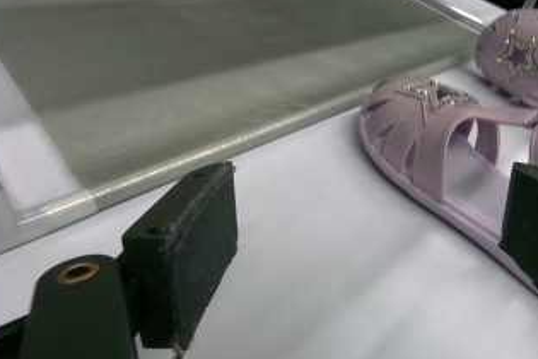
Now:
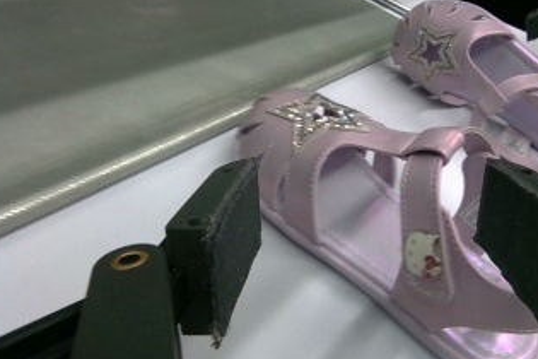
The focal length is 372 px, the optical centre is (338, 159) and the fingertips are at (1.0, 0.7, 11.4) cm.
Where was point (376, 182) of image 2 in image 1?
[480, 160]
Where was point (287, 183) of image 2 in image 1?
[417, 149]
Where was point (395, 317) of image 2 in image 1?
[510, 269]
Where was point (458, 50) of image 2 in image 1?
out of view
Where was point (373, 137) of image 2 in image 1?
[496, 112]
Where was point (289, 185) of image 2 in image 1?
[419, 150]
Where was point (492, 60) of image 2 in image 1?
out of view
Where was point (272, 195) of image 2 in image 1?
[400, 160]
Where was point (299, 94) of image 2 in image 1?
[418, 80]
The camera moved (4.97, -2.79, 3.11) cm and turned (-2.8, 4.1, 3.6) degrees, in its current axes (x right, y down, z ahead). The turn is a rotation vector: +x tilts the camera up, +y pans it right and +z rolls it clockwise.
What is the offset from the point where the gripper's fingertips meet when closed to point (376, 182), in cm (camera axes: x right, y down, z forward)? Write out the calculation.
In image 1: (480, 160)
Lens distortion: small
With the camera's turn undone = (480, 160) rotated by (2.8, -4.1, -3.6) degrees = (450, 134)
Parallax in x = 450 - 376 = 74 px
Pixels from centre = 450 - 338 = 112 px
Depth = (focal length × move right - pixels from centre × move ahead) / parallax = (372 × 4.97 - 112 × 3.11) / 74 = (1848.84 - 348.32) / 74 = 1500.52 / 74 = 20.3 cm
Right of the camera = (x - centre x) × depth / focal length = (376 - 338) × 20.3 / 372 = 2.1 cm
Down from the camera = (y - centre y) × depth / focal length = (182 - 159) × 20.3 / 372 = 1.3 cm
Offset = (right, down, depth) - fingertips = (2.1, 1.3, 20.3) - (1.0, 0.7, 11.4) = (1.1, 0.6, 8.9) cm
Between the fingers? no
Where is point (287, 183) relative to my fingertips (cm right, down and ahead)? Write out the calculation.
In image 1: (417, 149)
Lens distortion: small
With the camera's turn undone = (417, 149) rotated by (2.8, -4.1, -3.6) degrees = (388, 127)
Parallax in x = 388 - 287 = 101 px
Pixels from centre = 388 - 338 = 50 px
Depth = (focal length × move right - pixels from centre × move ahead) / parallax = (372 × 4.97 - 50 × 3.11) / 101 = (1848.84 - 155.5) / 101 = 1693.34 / 101 = 16.8 cm
Right of the camera = (x - centre x) × depth / focal length = (287 - 338) × 16.8 / 372 = -2.3 cm
Down from the camera = (y - centre y) × depth / focal length = (183 - 159) × 16.8 / 372 = 1.1 cm
Offset = (right, down, depth) - fingertips = (-2.3, 1.1, 16.8) - (1.0, 0.7, 11.4) = (-3.3, 0.4, 5.4) cm
Between the fingers? no
